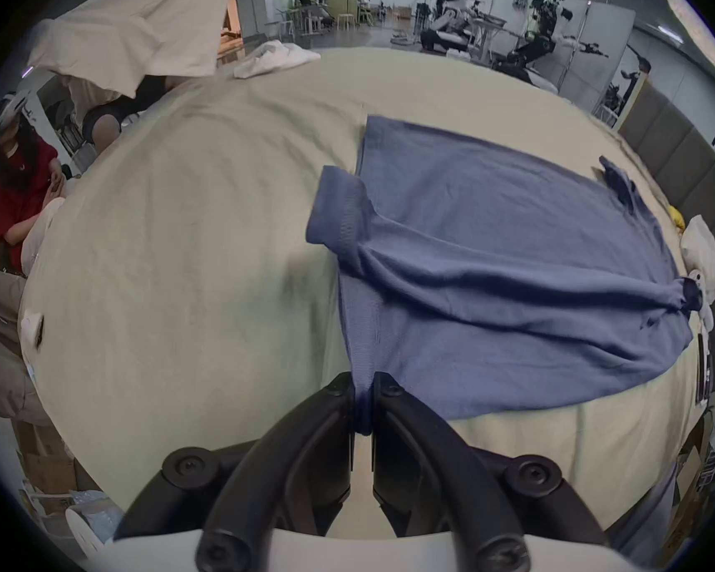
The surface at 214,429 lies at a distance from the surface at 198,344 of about 6.3 cm.
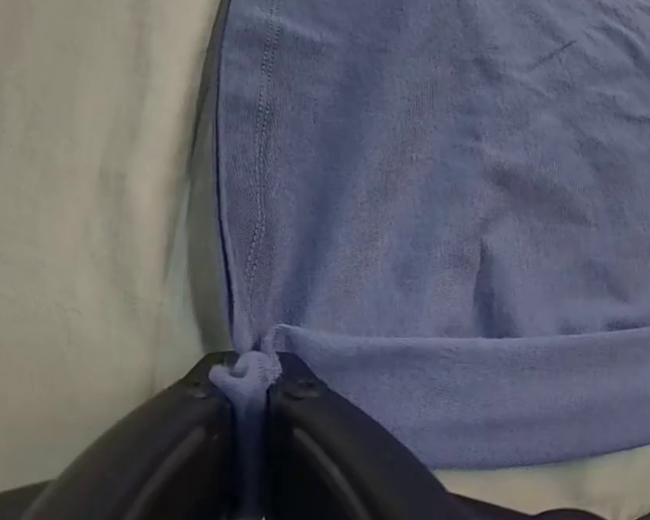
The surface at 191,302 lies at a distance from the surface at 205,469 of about 5.9 cm.
